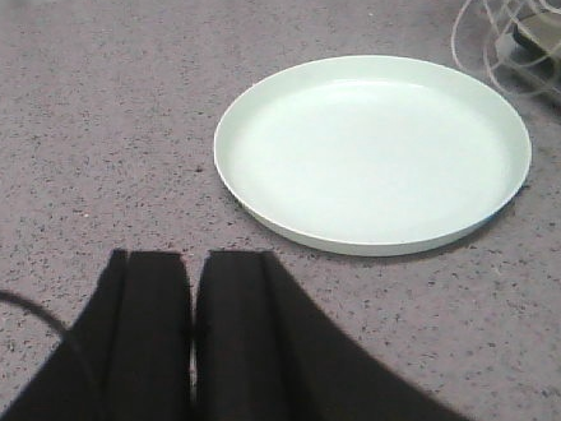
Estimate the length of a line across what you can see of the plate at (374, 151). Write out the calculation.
Real span ≈ 18.2 cm
Edges: (213, 155), (532, 155)
Span in pixels = 532 - 213 = 319 px
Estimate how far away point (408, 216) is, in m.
0.354
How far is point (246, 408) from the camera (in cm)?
7.9
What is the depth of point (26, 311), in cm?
34.3
